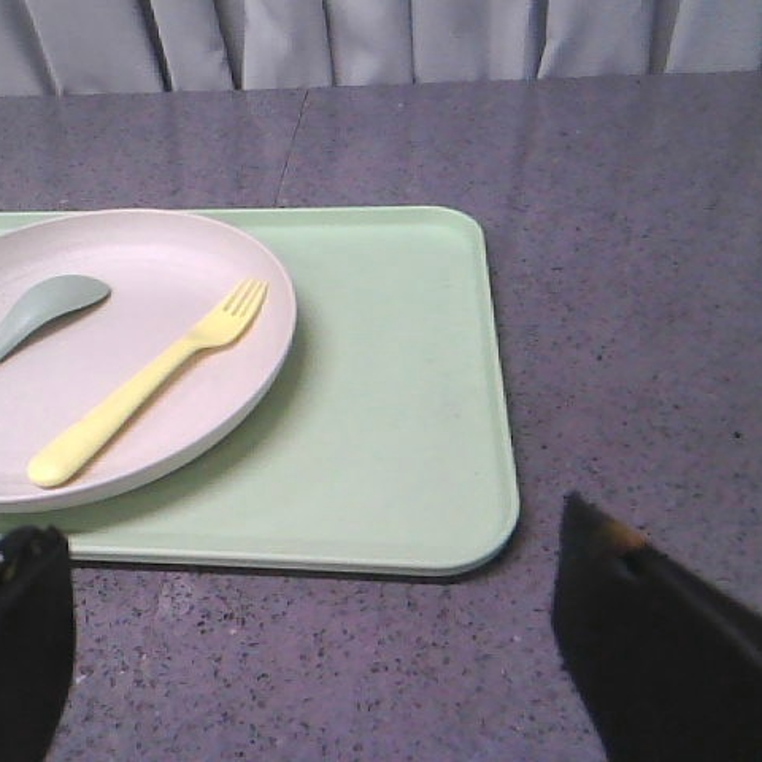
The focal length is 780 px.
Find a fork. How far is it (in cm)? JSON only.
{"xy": [65, 456], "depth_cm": 35.0}
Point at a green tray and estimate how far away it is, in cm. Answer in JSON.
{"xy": [369, 464], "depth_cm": 34.3}
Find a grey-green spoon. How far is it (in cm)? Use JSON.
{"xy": [62, 294], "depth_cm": 43.7}
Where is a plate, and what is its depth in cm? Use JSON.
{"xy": [167, 262], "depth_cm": 46.5}
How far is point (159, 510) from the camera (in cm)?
33.4
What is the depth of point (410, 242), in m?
0.48
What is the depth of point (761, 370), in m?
0.37
